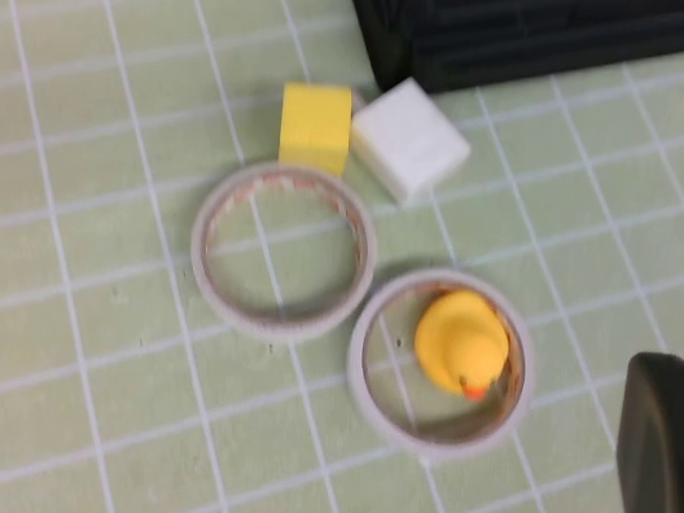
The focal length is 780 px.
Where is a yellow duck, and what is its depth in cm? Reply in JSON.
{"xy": [463, 343], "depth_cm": 37.9}
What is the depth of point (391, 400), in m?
0.398
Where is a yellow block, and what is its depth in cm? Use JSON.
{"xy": [316, 126], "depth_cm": 40.8}
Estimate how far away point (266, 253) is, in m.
0.414
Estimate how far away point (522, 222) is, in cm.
44.6
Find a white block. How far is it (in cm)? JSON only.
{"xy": [411, 140], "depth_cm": 41.9}
